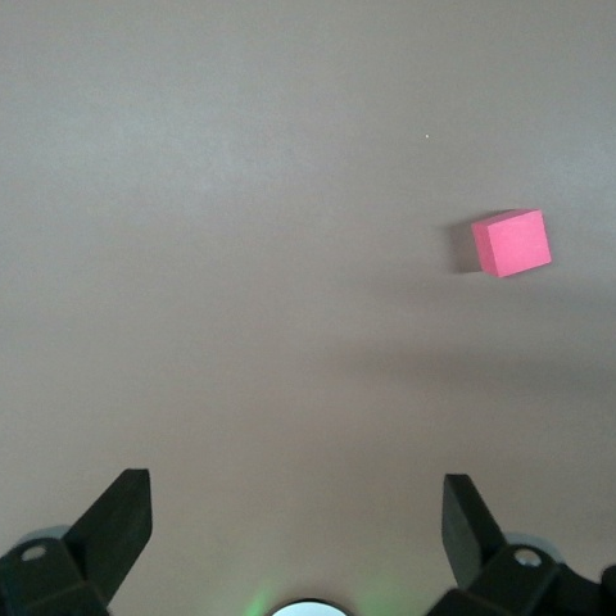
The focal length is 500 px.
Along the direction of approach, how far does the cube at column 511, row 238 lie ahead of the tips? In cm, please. 37.9 cm ahead.
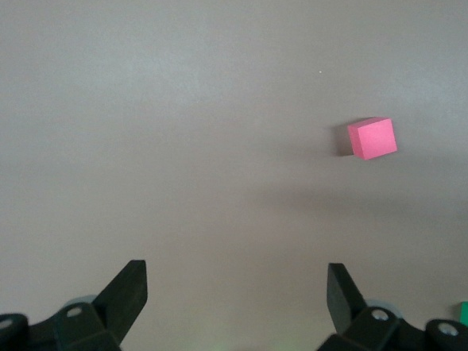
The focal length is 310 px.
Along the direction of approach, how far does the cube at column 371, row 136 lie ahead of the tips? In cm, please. 37.5 cm ahead.
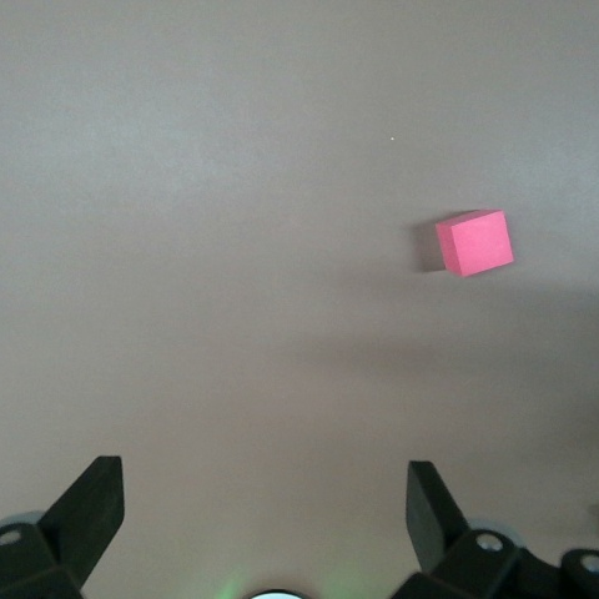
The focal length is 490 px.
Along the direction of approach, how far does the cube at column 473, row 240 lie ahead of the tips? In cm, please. 37.7 cm ahead.
